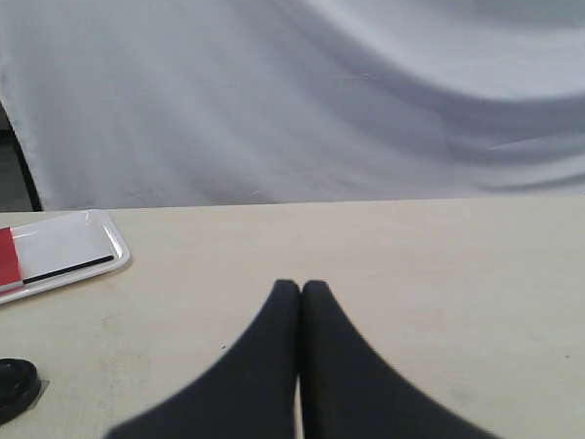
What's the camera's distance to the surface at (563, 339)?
Roughly 43.7 cm.
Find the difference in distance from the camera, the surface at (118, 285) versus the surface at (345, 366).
Roughly 47.4 cm.
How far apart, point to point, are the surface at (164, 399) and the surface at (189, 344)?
Roughly 6.5 cm.
